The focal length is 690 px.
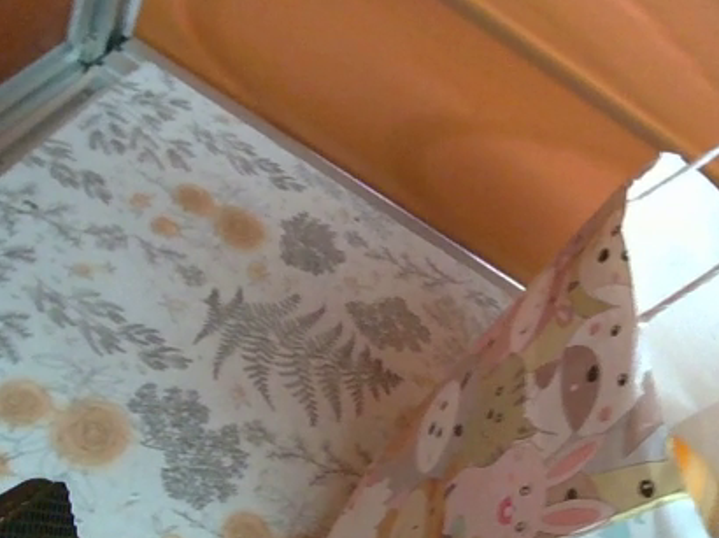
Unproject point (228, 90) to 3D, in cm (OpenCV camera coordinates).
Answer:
(-12.1, -16.6, 64.0)

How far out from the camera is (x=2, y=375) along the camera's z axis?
1.268 feet

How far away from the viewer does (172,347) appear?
1.460 feet

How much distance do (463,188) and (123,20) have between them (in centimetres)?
33.9

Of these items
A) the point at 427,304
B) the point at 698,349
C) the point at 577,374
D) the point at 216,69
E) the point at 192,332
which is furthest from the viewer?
the point at 216,69

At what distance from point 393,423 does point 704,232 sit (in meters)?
0.252

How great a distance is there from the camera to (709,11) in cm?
47.8

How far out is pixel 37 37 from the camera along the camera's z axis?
1.819ft

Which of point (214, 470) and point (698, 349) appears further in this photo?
point (214, 470)

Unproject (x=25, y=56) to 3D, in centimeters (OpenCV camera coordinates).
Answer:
(-26.6, -16.9, 55.3)

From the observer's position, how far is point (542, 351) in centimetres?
26.8

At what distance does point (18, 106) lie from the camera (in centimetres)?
51.5

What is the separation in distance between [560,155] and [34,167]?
0.412m

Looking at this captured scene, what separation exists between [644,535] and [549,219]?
0.466 m

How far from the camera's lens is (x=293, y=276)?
527mm

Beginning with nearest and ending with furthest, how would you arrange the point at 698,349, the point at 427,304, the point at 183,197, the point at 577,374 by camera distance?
the point at 577,374, the point at 698,349, the point at 183,197, the point at 427,304

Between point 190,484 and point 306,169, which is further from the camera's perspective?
point 306,169

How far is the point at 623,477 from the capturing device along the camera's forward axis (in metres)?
0.198

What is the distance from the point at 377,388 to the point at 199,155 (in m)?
0.235

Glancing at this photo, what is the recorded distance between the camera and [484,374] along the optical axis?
0.307 metres

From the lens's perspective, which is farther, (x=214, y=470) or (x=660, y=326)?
(x=214, y=470)

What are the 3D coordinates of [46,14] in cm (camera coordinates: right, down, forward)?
(-24.7, -20.1, 54.8)

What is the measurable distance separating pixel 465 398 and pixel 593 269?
0.090 meters
